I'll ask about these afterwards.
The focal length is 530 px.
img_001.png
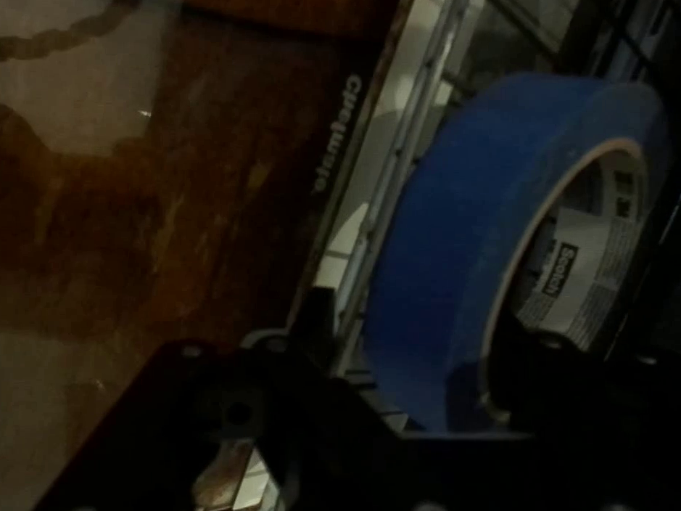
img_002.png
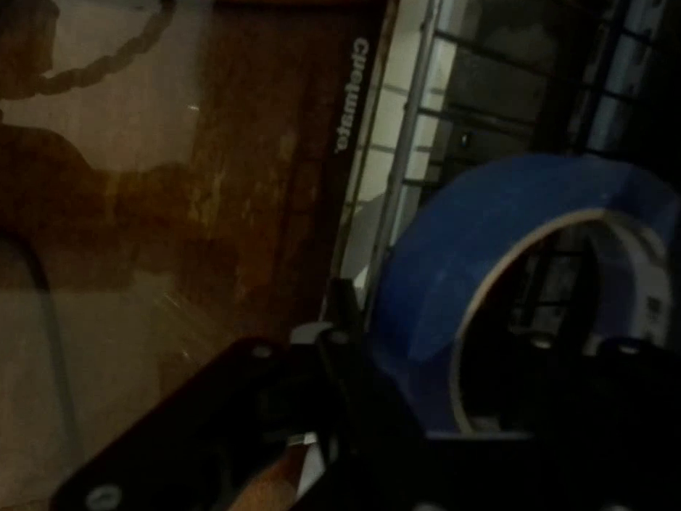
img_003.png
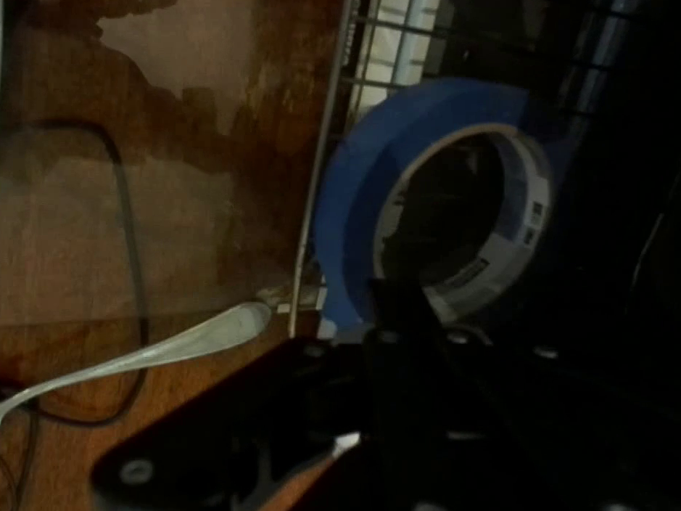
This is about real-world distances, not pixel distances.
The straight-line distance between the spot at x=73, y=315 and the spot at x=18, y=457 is 9.1 cm.
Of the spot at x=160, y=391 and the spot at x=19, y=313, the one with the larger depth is the spot at x=160, y=391.
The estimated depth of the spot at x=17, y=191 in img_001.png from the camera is 13.5 cm.
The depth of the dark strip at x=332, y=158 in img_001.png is 16.3 cm.
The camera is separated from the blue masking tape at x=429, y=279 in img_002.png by 14.0 cm.
